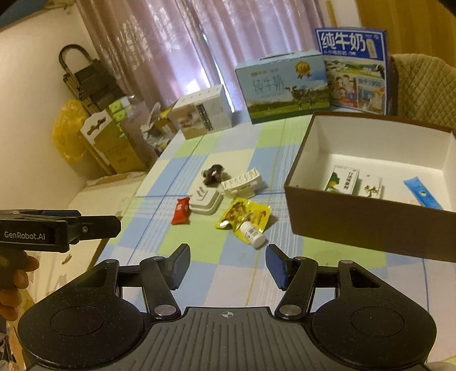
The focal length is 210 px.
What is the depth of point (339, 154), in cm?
46.4
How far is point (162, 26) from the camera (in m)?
1.21
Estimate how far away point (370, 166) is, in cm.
40.8
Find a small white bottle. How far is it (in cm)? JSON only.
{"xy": [251, 234], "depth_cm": 36.9}
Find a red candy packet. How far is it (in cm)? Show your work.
Position in the image: (180, 211)
Edge pixels: (179, 224), (183, 197)
Size in the image = sqrt((183 - 179)^2 + (224 - 197)^2) = 27 px
Physical size ≈ 6.6 cm
Distance from the camera = focal length * physical size / size in the image = 210 * 6.6 / 27 = 51.3 cm
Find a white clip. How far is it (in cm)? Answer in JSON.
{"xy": [242, 182], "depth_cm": 45.4}
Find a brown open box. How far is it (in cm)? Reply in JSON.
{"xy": [368, 220], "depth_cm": 25.1}
